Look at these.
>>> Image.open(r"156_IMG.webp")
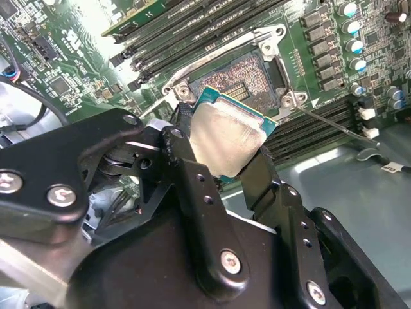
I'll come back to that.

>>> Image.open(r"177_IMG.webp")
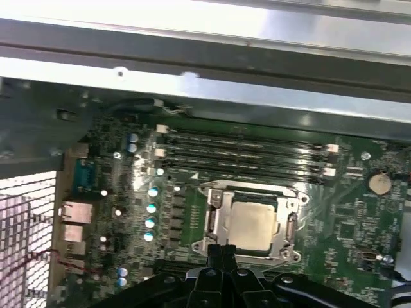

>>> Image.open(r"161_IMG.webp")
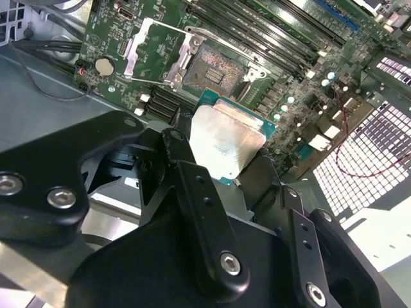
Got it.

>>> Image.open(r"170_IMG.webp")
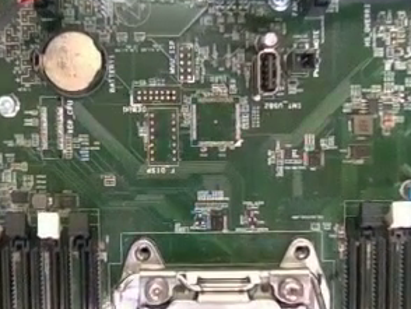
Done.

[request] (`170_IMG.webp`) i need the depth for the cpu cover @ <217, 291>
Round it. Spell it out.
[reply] Seven inches
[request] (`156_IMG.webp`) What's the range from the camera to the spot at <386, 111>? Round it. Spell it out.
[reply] Eight inches
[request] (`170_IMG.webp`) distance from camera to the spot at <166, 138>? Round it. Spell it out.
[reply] Eight inches
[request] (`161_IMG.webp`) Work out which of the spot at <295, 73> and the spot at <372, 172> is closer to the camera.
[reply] The spot at <372, 172>
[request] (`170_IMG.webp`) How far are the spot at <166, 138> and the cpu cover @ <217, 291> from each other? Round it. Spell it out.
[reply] Two inches
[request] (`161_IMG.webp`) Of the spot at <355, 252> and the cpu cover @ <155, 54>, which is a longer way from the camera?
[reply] The cpu cover @ <155, 54>
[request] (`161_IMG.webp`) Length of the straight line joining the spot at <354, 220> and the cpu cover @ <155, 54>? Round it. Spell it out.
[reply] Ten inches
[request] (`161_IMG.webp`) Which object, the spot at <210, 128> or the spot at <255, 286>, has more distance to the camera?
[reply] The spot at <210, 128>
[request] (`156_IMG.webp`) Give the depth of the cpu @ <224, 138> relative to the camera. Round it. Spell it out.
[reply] Six inches
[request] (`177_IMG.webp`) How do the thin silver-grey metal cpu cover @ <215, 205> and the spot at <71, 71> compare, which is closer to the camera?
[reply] The spot at <71, 71>
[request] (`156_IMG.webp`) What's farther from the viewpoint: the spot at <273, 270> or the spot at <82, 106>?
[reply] The spot at <82, 106>
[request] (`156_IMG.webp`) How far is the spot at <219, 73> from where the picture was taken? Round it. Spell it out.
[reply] Eight inches
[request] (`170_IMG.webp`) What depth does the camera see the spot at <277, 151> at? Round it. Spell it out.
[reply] Eight inches
